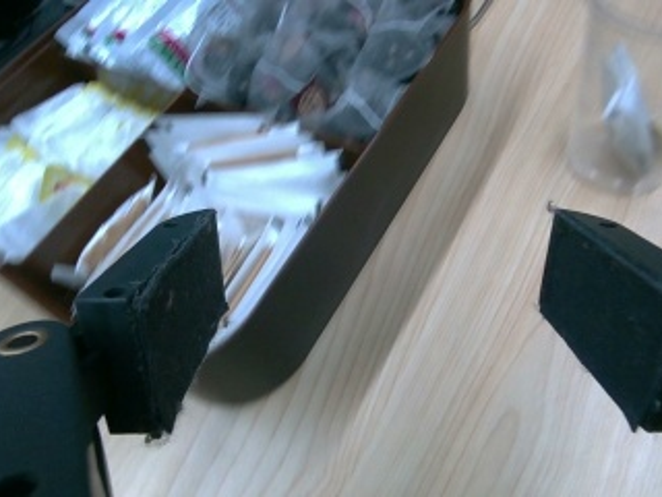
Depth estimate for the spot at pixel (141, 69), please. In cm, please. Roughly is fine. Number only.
26
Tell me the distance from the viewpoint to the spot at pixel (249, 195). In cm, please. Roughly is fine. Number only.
20
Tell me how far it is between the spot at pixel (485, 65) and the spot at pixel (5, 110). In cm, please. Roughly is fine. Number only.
31
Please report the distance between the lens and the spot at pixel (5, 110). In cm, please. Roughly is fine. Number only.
30
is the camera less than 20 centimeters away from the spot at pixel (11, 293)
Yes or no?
No
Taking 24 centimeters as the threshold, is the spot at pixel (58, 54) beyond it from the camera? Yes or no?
Yes
